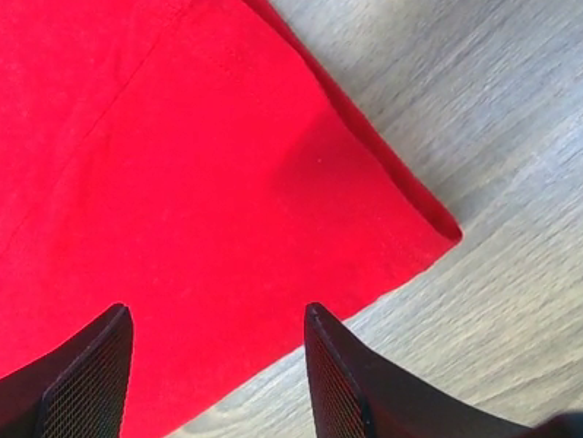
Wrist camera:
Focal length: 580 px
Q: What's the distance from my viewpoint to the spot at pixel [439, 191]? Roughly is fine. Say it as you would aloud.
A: Two hundred one millimetres.
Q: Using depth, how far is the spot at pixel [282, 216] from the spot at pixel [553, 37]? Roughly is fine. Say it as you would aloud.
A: One hundred three millimetres.
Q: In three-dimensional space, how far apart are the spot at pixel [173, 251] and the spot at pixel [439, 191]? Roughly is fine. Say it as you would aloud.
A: One hundred three millimetres.
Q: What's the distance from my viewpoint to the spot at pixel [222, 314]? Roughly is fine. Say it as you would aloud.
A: Two hundred thirty-three millimetres.
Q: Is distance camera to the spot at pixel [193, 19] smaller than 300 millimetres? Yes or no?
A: Yes.
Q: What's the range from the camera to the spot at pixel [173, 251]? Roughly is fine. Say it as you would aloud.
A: Two hundred twenty-seven millimetres.
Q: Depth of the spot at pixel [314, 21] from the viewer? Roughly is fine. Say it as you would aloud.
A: One hundred eighty-eight millimetres.
